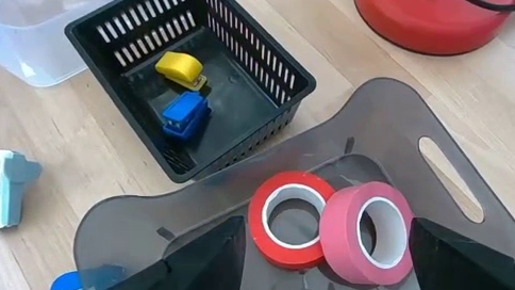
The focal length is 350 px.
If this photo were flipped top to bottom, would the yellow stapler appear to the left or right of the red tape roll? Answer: left
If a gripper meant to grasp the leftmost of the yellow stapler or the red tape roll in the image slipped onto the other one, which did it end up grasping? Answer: the red tape roll
